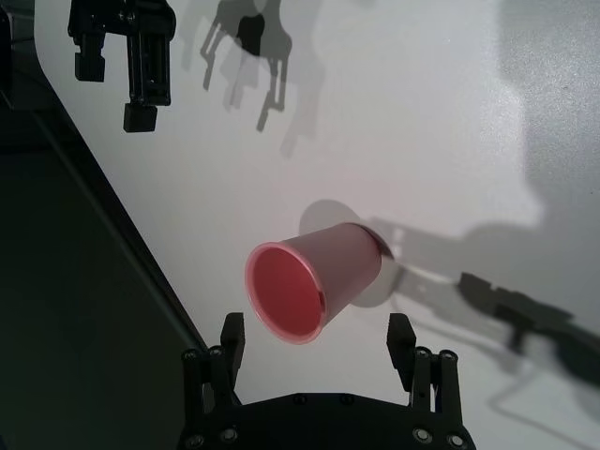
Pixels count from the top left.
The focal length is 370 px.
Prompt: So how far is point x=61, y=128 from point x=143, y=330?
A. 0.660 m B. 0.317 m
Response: A.

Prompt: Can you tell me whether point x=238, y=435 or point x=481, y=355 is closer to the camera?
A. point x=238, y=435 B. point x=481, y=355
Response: A.

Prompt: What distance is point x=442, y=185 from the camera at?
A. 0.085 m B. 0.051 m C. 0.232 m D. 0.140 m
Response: C.

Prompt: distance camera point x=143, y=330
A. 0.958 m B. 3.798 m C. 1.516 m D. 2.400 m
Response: A.

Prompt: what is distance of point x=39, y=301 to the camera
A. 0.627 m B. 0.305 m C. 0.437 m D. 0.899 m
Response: D.

